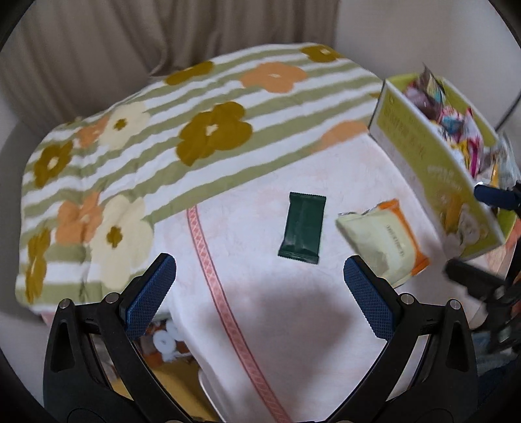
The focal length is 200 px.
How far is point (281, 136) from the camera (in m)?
0.60
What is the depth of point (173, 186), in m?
0.52
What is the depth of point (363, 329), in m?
0.19
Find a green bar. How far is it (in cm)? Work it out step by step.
Pixel: (303, 228)
Endpoints: (285, 223), (321, 230)
Size in the image = sqrt((321 - 285)^2 + (230 - 223)^2) = 37 px
Physical size ≈ 4.9 cm
Depth = focal length * physical size / size in the image = 200 * 4.9 / 37 = 26.5 cm
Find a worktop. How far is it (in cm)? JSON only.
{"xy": [293, 325], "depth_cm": 20.2}
